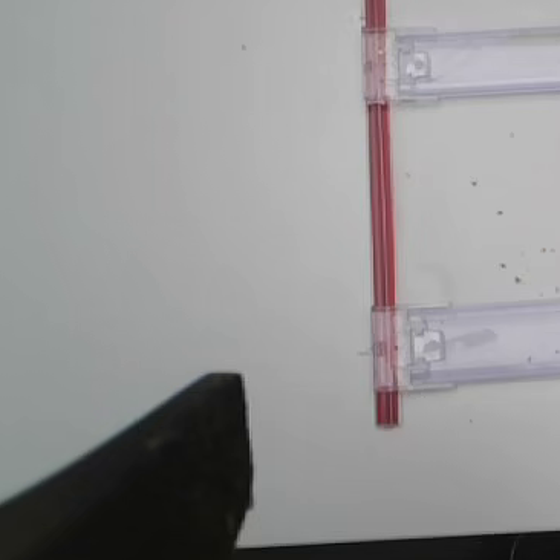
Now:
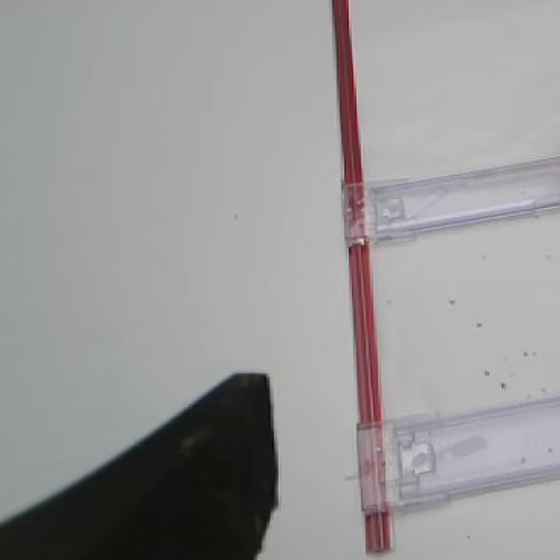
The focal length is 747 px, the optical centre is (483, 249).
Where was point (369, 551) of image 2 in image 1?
[378, 424]
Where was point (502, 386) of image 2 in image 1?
[517, 280]
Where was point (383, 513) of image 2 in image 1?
[393, 392]
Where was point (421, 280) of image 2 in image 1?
[444, 155]
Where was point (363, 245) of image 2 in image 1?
[383, 105]
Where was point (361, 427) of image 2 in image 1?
[375, 309]
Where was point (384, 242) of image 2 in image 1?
[406, 104]
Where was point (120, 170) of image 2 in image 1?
out of view
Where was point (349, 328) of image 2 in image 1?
[366, 199]
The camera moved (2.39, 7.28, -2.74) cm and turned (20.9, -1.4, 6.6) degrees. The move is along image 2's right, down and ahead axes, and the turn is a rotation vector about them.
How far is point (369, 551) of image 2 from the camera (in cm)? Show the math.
In image 1: (378, 424)
Lens distortion: small
Corrected for the turn = (378, 424) rotated by (-20.9, 1.4, -6.6) degrees = (422, 766)
Shift in y = 766 - 551 = 215 px
Pixels from centre = 766 - 249 = 517 px
Depth = (focal length * move down - pixels from centre * move ahead) / shift = (747 * 7.28 - 517 * (-2.74)) / 215 = (5438.16 - (-1416.58)) / 215 = 6854.74 / 215 = 31.9 cm
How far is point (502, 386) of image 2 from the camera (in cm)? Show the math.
In image 1: (517, 280)
Lens distortion: small
Corrected for the turn = (517, 280) rotated by (-20.9, 1.4, -6.6) degrees = (560, 564)
Shift in y = 564 - 386 = 178 px
Pixels from centre = 564 - 249 = 315 px
Depth = (focal length * move down - pixels from centre * move ahead) / shift = (747 * 7.28 - 315 * (-2.74)) / 178 = (5438.16 - (-863.1)) / 178 = 6301.26 / 178 = 35.4 cm
